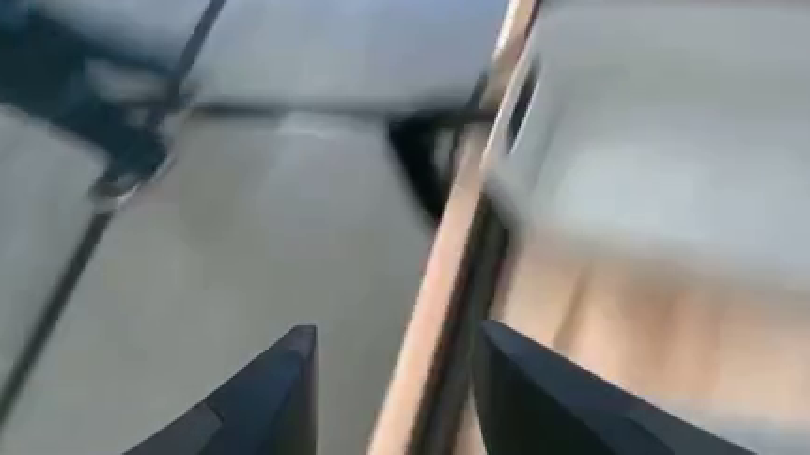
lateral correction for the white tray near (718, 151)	Right.
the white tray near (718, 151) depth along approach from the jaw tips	22.7 centimetres.
